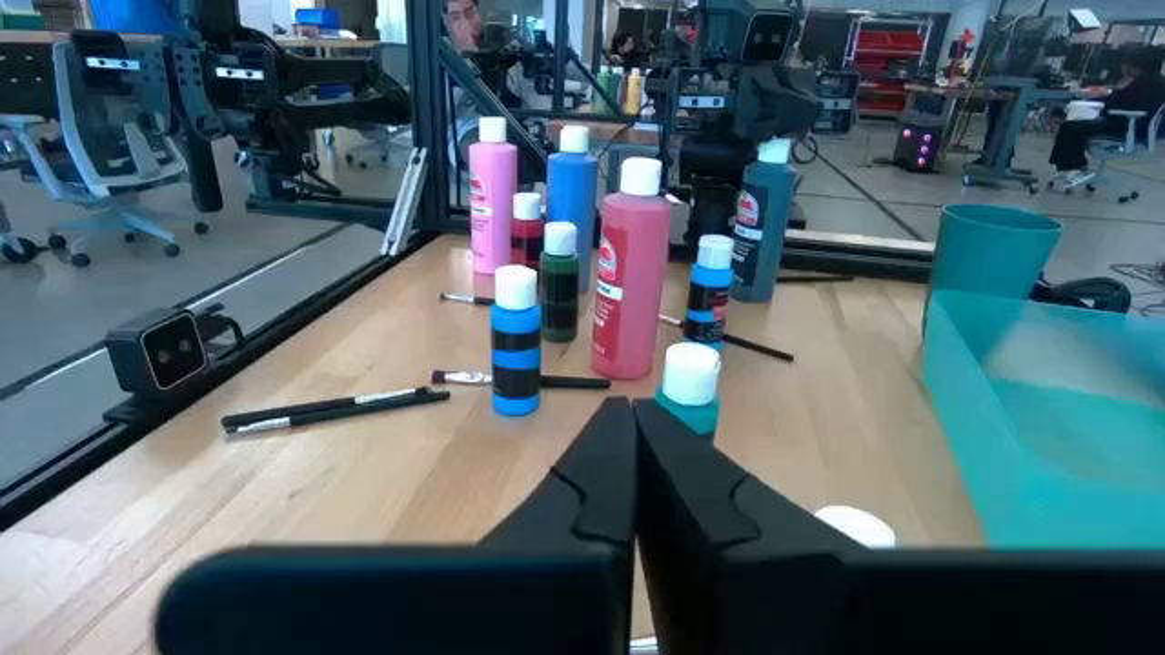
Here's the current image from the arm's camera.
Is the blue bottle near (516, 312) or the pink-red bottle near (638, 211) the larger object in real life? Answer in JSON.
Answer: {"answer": "pink-red bottle"}
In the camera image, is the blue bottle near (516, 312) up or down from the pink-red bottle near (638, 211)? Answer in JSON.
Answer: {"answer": "down"}
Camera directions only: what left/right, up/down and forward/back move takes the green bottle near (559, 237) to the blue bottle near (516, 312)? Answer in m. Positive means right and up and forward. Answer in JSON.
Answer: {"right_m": -0.025, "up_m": -0.063, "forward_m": -0.102}
